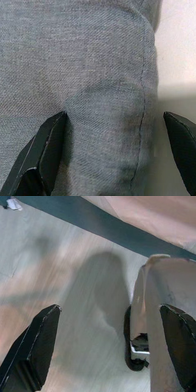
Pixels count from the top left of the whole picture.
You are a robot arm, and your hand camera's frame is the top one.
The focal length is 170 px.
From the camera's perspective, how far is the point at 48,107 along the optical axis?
0.338 ft

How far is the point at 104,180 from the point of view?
7.6cm

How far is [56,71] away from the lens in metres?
0.09

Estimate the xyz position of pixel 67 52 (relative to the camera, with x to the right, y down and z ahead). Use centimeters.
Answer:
(-1.7, -2.5, 9.0)

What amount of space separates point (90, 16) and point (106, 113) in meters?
0.05

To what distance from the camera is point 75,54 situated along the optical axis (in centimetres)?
8.8

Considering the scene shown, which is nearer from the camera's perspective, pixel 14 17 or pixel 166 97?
pixel 14 17

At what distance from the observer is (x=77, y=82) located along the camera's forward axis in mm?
88

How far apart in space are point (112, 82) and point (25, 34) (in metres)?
0.06

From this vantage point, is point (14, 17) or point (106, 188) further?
point (14, 17)

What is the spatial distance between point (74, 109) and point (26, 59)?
41 millimetres

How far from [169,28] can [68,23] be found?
9.1 centimetres

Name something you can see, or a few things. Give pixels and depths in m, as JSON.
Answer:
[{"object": "grey fabric", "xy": [73, 53], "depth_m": 0.088}]

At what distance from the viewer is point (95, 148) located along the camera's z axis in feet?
0.26

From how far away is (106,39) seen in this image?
0.08 m

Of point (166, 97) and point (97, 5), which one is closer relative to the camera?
point (97, 5)

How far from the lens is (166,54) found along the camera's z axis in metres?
0.13

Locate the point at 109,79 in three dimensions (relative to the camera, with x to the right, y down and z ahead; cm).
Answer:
(0.6, -0.9, 8.1)
